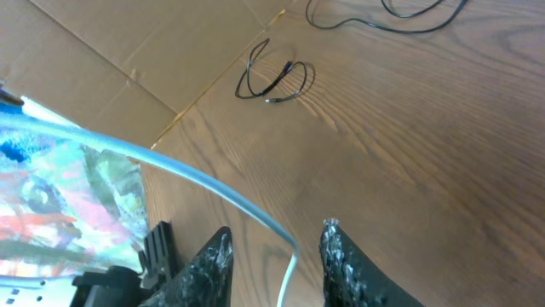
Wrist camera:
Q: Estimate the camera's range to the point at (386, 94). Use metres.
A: 0.454
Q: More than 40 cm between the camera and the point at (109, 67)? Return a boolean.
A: True
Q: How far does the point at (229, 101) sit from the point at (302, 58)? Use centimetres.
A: 22.5
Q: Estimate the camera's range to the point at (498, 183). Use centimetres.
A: 29.9
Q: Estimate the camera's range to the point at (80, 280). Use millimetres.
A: 348
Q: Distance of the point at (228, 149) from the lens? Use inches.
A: 24.8
